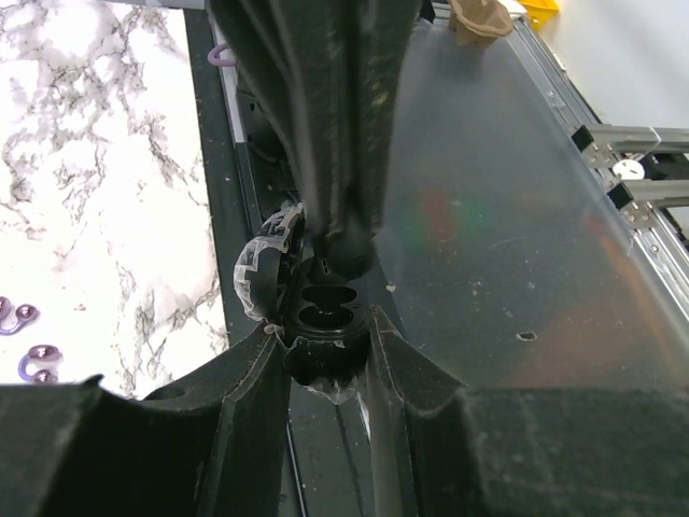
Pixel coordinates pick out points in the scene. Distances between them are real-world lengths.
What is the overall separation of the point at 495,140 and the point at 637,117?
202.3 cm

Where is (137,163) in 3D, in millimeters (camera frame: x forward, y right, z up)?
(410, -206, 98)

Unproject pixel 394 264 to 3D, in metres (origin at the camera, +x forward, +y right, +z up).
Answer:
(0.433, 0.048, -0.001)

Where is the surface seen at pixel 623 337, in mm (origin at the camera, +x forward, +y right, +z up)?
(471, 312, -84)

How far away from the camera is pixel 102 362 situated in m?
0.32

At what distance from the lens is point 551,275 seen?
487 mm

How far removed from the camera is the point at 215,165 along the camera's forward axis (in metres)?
0.44

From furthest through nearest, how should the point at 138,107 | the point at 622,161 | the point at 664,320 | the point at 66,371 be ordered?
the point at 622,161, the point at 664,320, the point at 138,107, the point at 66,371

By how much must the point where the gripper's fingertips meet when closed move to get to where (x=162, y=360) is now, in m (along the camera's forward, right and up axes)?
(0.178, -0.138, -0.057)

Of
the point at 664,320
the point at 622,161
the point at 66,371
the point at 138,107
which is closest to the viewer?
the point at 66,371

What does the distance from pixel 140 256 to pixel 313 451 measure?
0.719ft

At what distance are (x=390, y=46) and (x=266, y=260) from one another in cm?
5.6

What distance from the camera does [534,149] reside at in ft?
1.98

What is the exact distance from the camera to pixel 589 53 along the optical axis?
227.4 centimetres

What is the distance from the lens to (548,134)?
63.4 centimetres

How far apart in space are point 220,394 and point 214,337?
11.35 inches

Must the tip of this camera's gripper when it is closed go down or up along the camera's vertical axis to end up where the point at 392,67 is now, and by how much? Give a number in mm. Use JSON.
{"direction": "up", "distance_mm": 59}

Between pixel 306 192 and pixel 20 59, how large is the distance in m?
0.51

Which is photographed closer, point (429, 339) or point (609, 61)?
point (429, 339)

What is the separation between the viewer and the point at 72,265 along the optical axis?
1.129ft

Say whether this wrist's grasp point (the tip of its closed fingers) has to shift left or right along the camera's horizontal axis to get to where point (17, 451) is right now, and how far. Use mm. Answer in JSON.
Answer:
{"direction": "left", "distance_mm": 18}

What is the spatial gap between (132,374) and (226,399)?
29.0 cm

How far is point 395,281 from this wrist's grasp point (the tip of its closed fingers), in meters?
0.28

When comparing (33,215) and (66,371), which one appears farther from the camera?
(33,215)

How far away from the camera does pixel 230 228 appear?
1.330ft

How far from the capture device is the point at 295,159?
0.340ft
